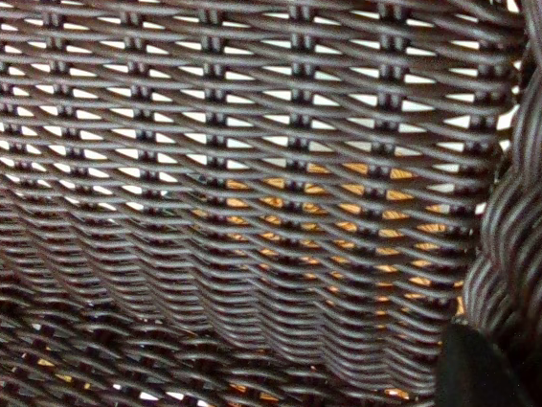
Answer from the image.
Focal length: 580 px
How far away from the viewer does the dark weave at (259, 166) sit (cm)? ~17.7 cm.
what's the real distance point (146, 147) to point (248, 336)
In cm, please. ~8.1 cm.
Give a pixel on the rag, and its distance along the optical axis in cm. Not in view.
